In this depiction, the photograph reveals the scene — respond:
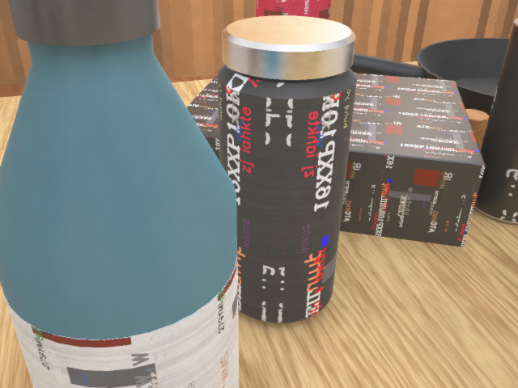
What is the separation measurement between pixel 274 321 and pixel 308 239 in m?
0.053

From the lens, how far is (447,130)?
13.45 inches

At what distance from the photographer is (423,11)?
2.828 meters

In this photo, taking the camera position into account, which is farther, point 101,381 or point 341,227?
point 341,227

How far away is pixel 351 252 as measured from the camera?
32.5 centimetres

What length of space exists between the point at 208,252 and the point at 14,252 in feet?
0.137

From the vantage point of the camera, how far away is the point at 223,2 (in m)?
2.617

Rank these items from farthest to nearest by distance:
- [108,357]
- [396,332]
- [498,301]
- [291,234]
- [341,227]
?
[341,227] > [498,301] > [396,332] > [291,234] > [108,357]

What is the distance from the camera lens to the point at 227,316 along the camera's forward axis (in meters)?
0.138

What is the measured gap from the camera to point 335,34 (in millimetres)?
210

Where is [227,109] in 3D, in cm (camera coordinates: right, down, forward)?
(-1.4, -3.6, 21.9)

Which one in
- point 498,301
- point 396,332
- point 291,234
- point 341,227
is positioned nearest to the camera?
point 291,234

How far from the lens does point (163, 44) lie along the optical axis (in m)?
2.670

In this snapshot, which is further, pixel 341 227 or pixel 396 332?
pixel 341 227

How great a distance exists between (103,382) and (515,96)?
29.5 cm

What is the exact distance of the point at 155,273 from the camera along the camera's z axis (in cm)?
11.0

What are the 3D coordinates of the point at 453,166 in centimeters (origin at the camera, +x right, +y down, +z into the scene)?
(11.6, -1.6, 30.5)

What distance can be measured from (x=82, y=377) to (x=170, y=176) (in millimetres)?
54

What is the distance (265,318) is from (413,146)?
0.144 metres

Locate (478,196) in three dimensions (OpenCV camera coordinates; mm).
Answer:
(155, 1, 360)

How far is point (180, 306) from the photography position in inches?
4.67

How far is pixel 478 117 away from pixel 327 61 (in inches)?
10.99
